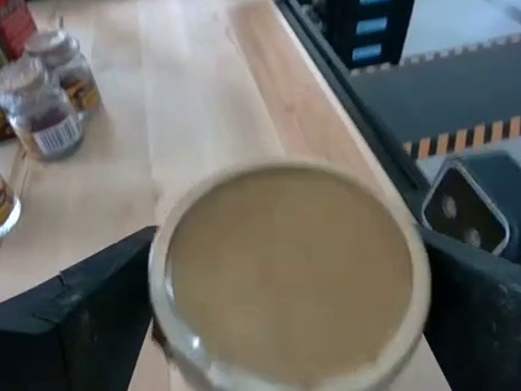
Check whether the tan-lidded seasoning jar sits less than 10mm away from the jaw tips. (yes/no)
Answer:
no
